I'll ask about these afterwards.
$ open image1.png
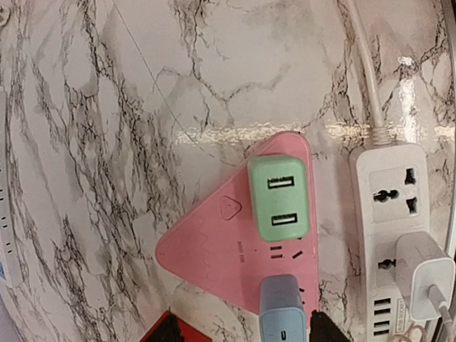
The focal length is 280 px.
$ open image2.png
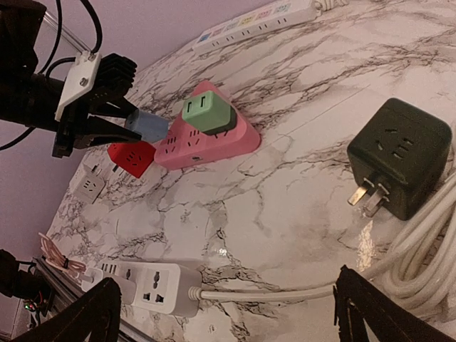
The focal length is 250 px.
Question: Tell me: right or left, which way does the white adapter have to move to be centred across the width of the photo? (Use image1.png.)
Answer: left

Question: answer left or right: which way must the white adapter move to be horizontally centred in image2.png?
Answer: right

